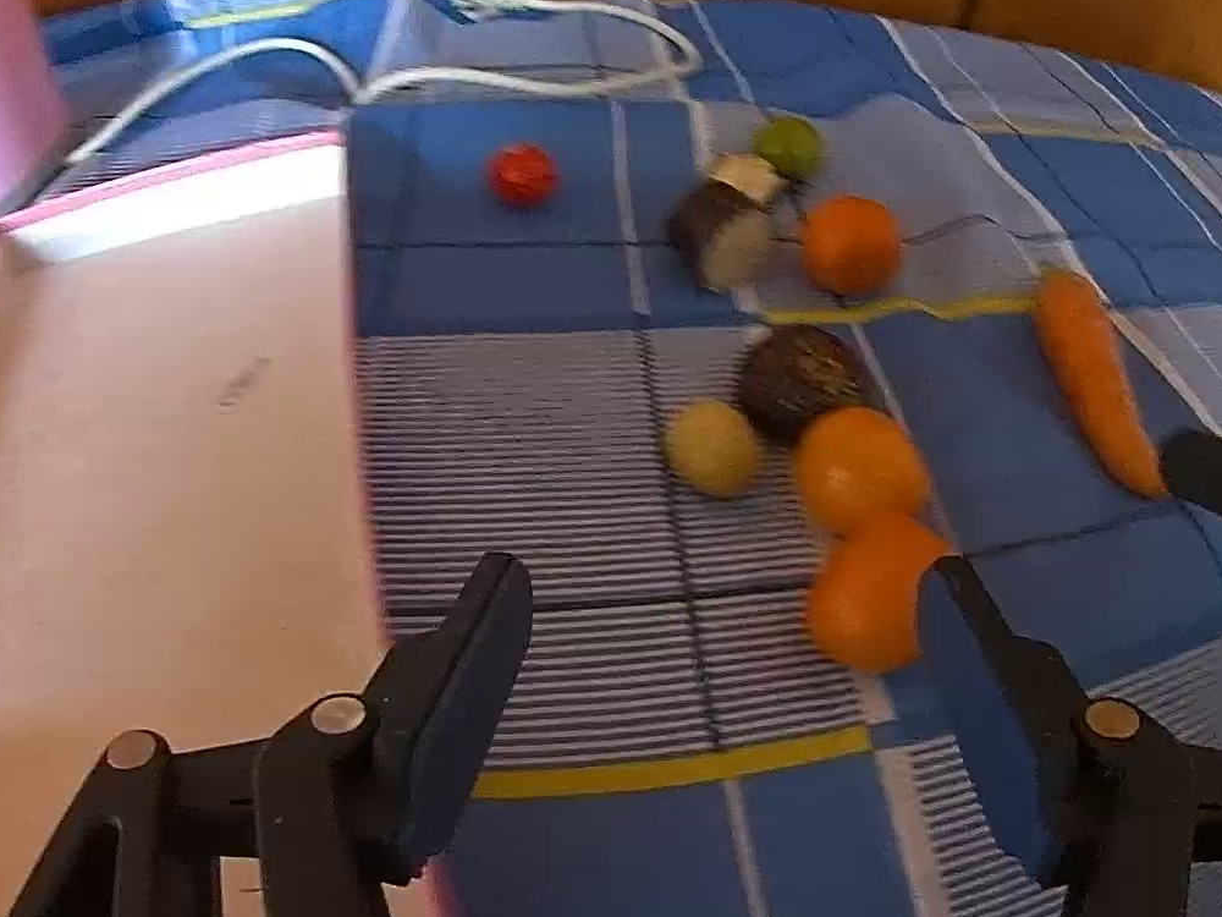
### Which horizontal direction in the frame leads the pink-rimmed tray at x=106, y=443 to the small red tomato at x=523, y=171?
Right.

### Which direction, right or left, would a robot push the small yellow fruit at x=711, y=446 to get it to the pink-rimmed tray at x=106, y=443?
Left.

### Starting from the pink-rimmed tray at x=106, y=443, which way in the image do you go to reach the small red tomato at x=523, y=171: up or down?
Up.

### Which is it for the pink-rimmed tray at x=106, y=443 to reach the small red tomato at x=523, y=171: farther from the camera, or closer to it?
Farther.

### Is the small yellow fruit at x=711, y=446 less than 0.05 meters wide from edge to edge? Write 1 for yes and 0 for no.
1

